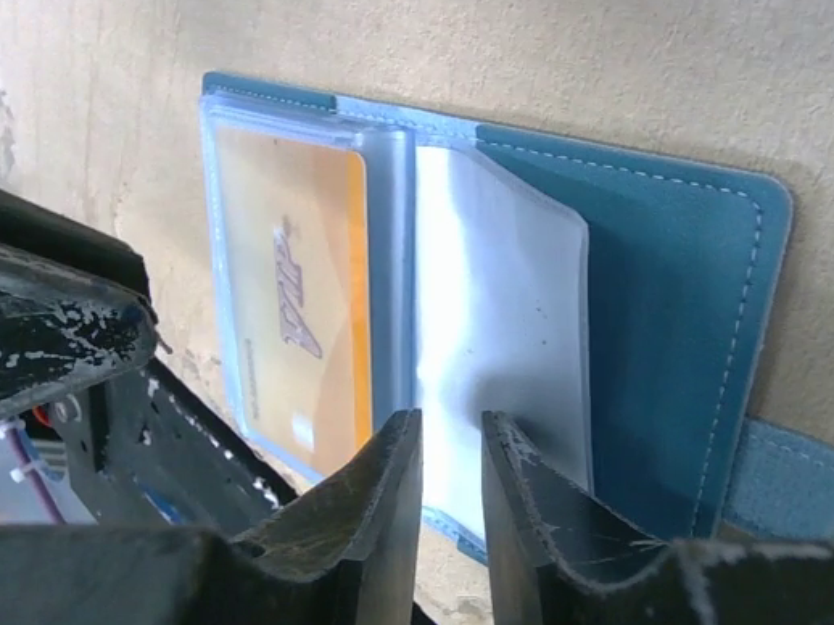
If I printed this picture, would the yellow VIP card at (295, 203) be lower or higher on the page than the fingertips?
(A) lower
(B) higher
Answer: B
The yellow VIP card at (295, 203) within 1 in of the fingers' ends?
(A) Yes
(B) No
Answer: B
